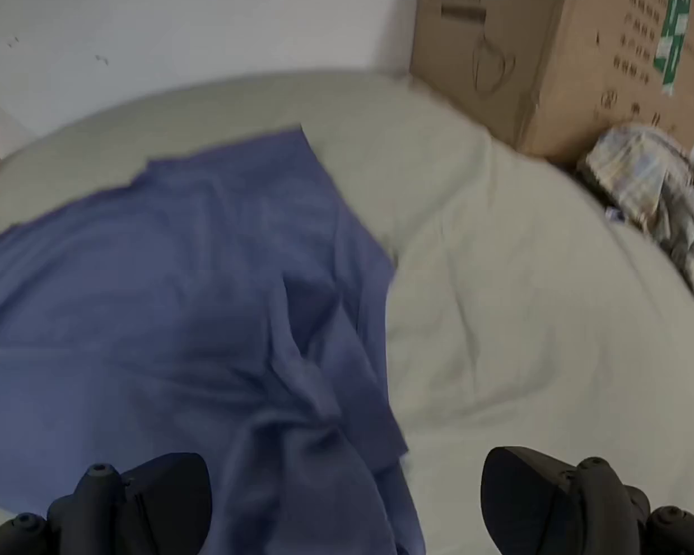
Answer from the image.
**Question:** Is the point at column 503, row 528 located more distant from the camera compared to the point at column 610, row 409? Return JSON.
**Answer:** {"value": false}

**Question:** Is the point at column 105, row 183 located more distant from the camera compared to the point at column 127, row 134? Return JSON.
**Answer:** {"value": false}

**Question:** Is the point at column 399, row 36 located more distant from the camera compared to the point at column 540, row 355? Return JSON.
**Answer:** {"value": true}

